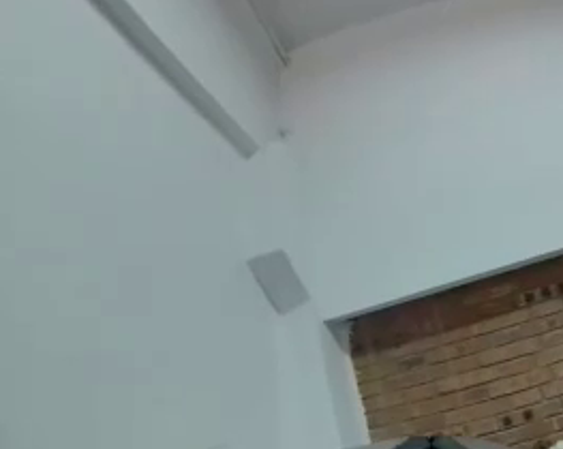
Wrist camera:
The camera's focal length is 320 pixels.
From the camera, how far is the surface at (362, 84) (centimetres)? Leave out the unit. 157.6
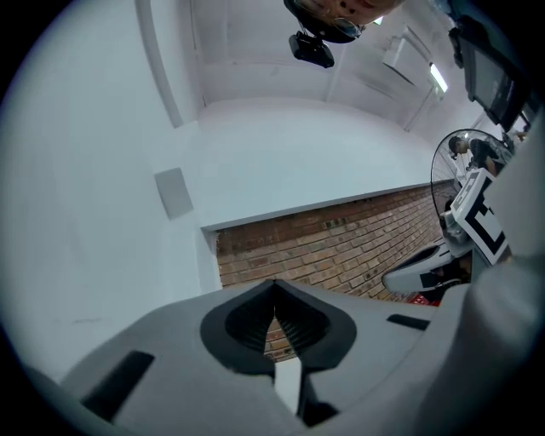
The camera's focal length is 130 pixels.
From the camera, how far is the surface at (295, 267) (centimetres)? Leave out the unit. 70.2
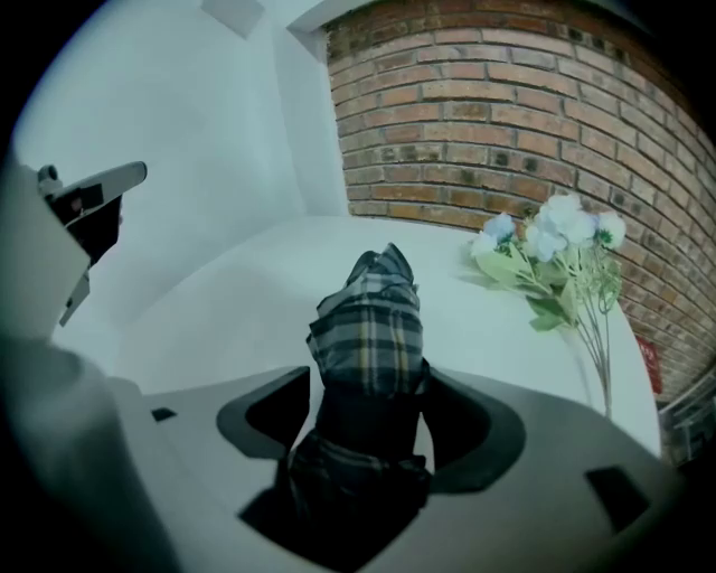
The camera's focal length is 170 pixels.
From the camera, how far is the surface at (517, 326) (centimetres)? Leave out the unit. 12.6
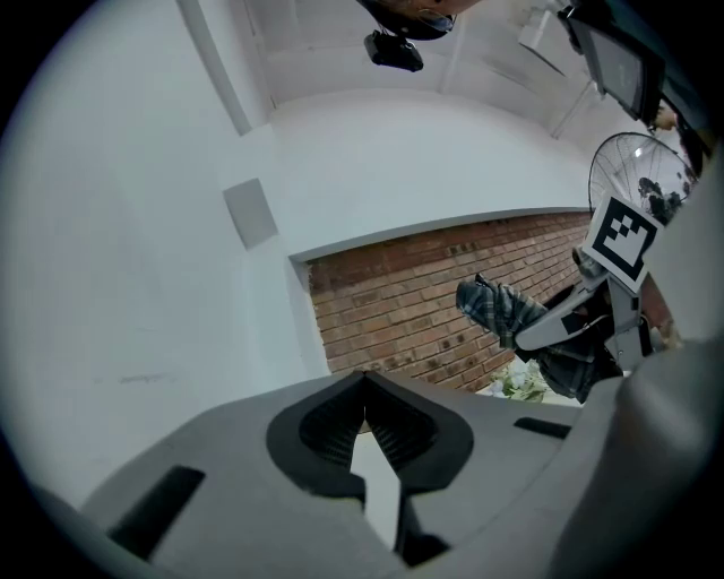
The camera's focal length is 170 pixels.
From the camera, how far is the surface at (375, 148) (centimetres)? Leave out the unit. 76.5
